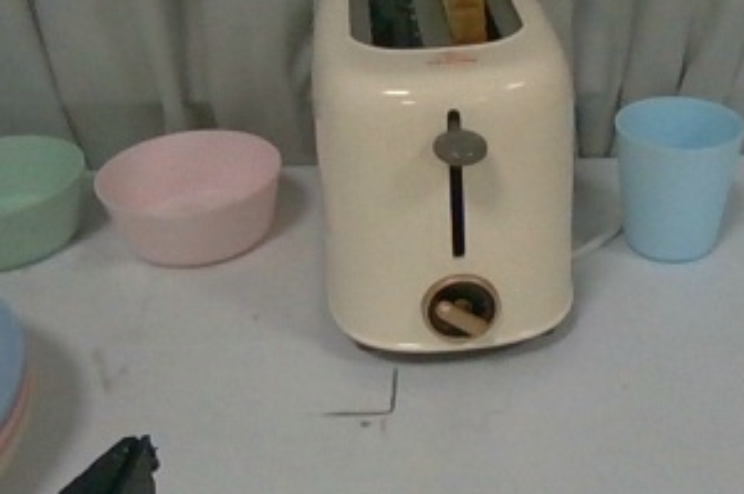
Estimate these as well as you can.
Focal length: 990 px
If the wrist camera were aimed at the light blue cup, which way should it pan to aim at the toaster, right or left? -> left
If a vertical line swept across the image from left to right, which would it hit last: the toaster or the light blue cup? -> the light blue cup
